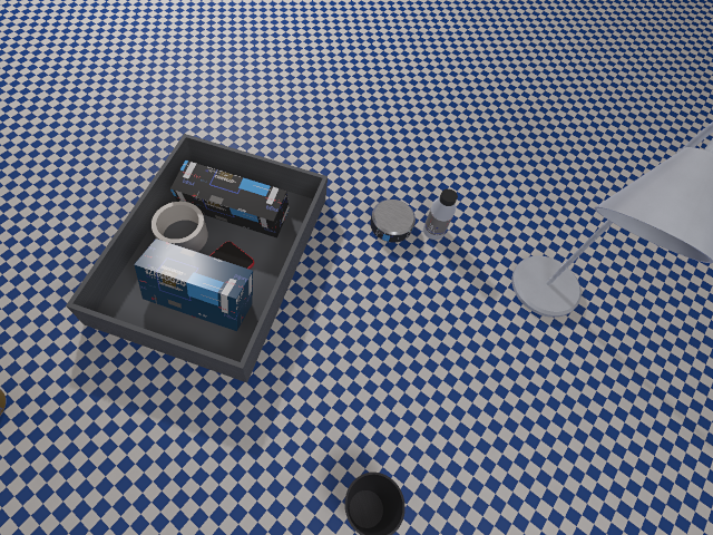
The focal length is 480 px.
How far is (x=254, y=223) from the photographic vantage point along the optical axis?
34.66 inches

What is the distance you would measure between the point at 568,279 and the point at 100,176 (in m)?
0.941

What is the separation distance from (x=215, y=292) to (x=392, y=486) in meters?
0.380

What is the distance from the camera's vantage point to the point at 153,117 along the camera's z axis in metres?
1.035

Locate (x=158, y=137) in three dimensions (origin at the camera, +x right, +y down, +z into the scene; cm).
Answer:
(-43.0, -28.1, 100.8)

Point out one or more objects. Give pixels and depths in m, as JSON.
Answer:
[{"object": "bottle", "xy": [440, 214], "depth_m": 0.885}, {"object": "box", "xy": [232, 198], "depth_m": 0.858}]

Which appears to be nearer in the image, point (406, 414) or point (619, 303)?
point (406, 414)

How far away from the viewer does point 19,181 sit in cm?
91.4

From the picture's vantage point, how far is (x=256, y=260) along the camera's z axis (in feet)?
2.892

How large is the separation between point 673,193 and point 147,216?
79.7 centimetres

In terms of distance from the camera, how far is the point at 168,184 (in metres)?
0.909

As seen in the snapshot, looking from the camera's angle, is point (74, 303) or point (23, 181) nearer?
point (74, 303)

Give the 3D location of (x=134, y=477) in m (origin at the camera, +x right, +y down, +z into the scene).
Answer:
(-0.327, 0.308, 0.681)

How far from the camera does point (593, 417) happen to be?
31.85 inches

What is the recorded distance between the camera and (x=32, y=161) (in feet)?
3.089

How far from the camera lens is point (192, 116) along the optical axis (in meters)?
1.049

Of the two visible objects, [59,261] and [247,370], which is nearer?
[247,370]

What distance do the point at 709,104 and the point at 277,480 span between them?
1352mm
